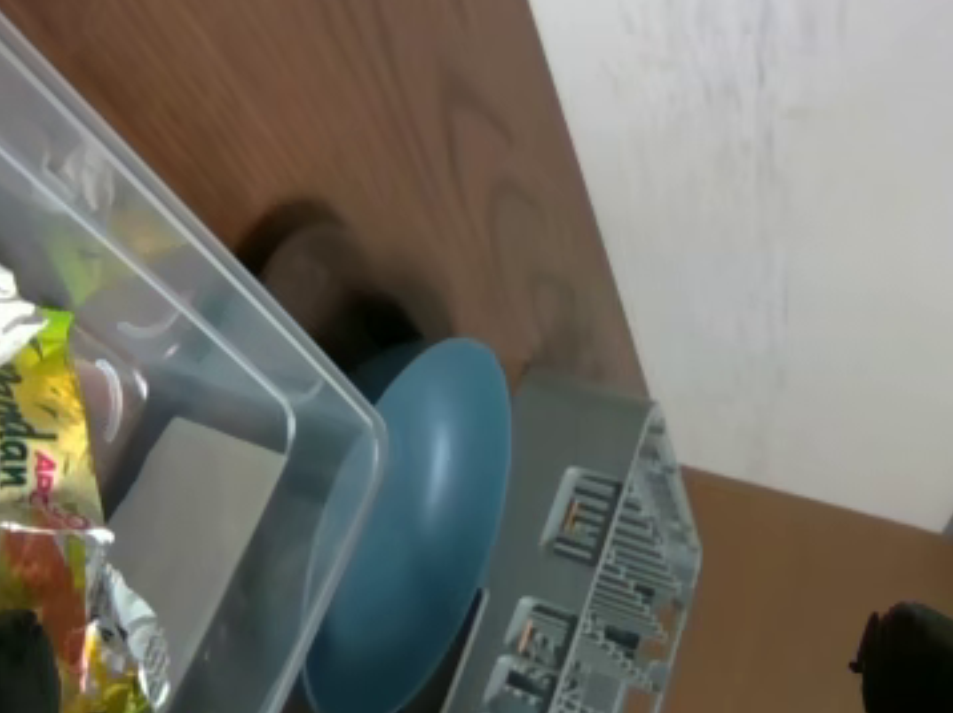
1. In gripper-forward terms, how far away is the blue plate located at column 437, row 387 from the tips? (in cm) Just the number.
34.8
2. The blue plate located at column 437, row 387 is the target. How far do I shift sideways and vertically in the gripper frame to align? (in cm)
left 0.9, then down 15.8
